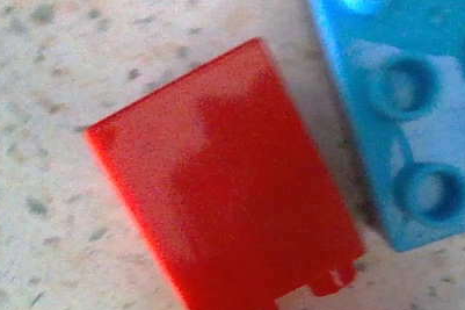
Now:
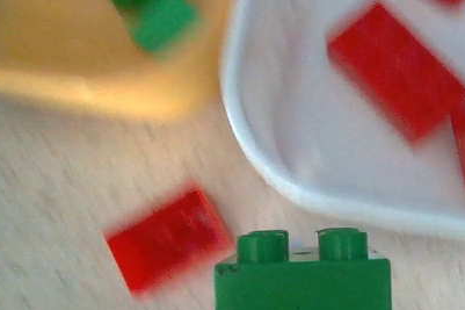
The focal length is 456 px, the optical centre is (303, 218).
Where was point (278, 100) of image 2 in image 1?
out of view
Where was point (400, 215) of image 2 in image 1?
out of view
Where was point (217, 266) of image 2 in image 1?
moved
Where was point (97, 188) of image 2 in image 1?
out of view
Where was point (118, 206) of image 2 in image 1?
out of view
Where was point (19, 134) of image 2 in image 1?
out of view
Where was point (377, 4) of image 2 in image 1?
out of view
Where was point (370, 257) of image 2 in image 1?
moved
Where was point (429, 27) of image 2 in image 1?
out of view
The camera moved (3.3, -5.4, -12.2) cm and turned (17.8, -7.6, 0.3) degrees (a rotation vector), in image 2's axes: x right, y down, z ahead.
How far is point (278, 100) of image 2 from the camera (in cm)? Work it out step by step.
Same point in image 1: out of view, so can't triangulate
Depth ≈ 21.4 cm
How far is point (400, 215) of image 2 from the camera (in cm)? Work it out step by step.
Same point in image 1: out of view, so can't triangulate
Depth ≈ 14.5 cm
